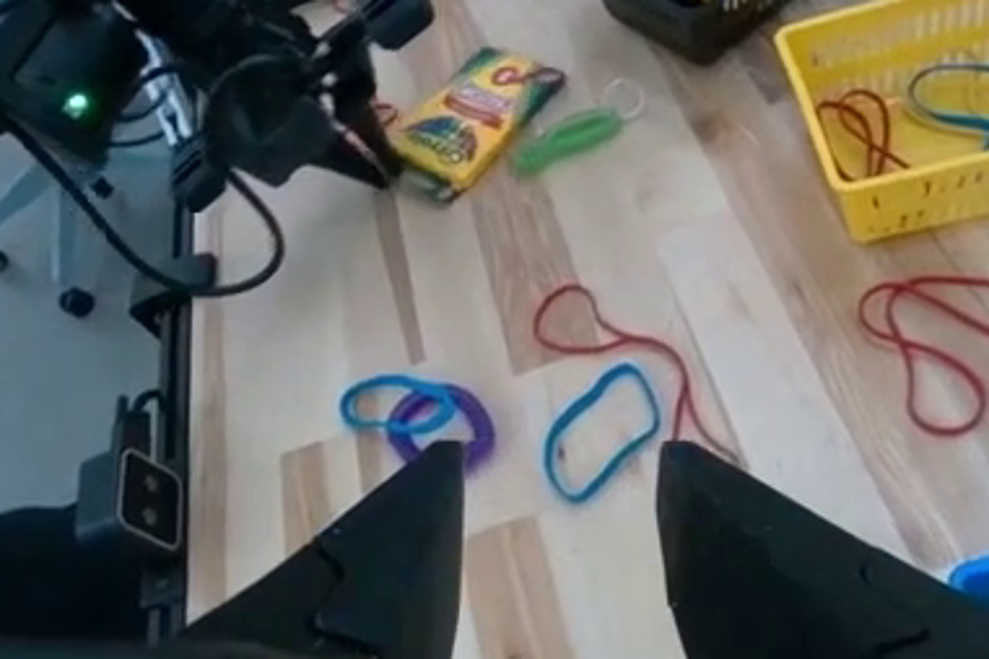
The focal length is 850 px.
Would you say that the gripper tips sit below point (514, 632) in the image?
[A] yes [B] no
[B] no
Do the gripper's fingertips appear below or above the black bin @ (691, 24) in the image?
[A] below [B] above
[A] below
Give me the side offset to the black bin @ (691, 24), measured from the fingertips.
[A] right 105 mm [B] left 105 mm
[A] right 105 mm
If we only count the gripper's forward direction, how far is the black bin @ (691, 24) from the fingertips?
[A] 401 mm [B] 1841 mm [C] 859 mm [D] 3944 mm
[A] 401 mm
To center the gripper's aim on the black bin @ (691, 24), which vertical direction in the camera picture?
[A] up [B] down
[A] up
